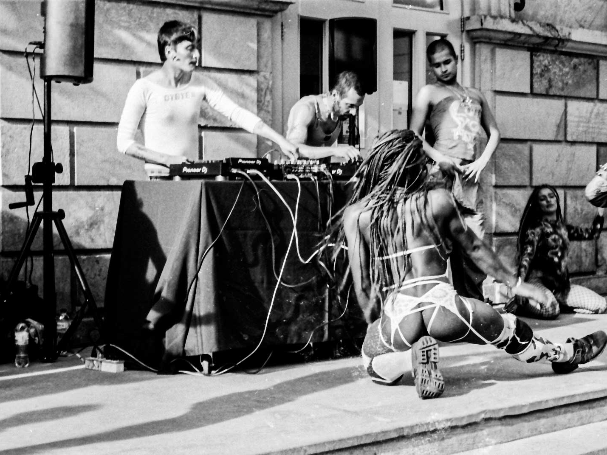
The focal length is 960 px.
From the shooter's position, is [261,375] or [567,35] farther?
[567,35]

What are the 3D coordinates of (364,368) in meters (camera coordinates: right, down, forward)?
(0.37, 0.85, 5.83)

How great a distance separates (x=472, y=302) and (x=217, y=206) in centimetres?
157

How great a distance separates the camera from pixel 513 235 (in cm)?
978

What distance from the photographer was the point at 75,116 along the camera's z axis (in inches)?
281

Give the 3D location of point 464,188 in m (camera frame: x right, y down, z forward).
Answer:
(1.32, -0.32, 7.93)

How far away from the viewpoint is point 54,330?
629 centimetres

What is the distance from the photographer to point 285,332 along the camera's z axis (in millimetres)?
5897

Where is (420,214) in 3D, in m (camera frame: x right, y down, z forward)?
(0.61, -0.07, 5.06)

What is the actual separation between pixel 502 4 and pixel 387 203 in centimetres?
529

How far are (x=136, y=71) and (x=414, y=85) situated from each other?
9.99 feet

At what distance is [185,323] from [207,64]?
114 inches

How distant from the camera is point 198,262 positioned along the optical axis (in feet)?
18.2

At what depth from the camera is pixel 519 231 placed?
908cm

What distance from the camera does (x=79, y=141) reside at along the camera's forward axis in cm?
717

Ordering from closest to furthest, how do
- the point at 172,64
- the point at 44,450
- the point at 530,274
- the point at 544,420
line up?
the point at 44,450, the point at 544,420, the point at 172,64, the point at 530,274

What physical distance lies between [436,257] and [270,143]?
11.1 ft

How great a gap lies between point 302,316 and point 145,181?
128 cm

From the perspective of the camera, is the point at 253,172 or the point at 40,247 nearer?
the point at 253,172

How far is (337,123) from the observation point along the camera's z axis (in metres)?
6.87

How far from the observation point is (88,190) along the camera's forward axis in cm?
724

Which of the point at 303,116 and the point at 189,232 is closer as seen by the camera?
the point at 189,232

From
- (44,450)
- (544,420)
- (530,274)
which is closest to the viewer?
(44,450)
